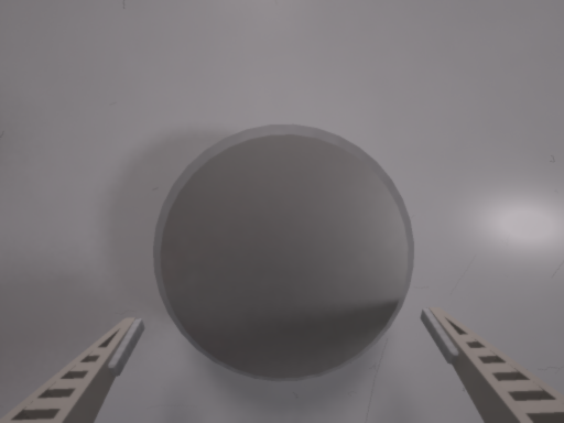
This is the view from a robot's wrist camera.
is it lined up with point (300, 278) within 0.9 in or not Yes.
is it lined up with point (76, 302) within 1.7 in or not No.
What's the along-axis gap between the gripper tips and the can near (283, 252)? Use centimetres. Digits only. 1.0
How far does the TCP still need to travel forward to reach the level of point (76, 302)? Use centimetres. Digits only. 3.3
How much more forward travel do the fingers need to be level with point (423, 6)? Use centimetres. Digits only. 7.7
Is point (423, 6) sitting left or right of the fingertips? right
